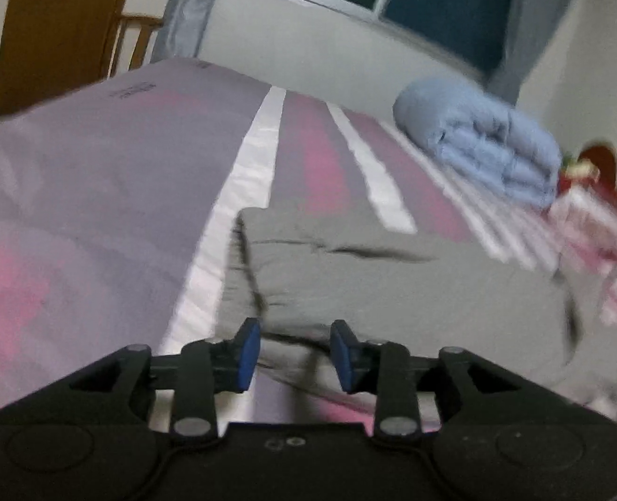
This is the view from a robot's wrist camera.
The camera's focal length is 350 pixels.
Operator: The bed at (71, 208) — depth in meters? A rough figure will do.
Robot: 0.26 metres
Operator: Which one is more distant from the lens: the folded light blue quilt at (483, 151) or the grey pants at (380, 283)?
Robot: the folded light blue quilt
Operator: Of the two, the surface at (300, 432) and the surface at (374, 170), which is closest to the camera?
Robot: the surface at (300, 432)
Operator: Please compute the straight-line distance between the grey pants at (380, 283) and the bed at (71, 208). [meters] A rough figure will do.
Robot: 0.28 metres
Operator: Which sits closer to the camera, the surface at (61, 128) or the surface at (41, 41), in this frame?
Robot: the surface at (61, 128)
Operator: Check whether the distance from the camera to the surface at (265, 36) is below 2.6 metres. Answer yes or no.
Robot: yes
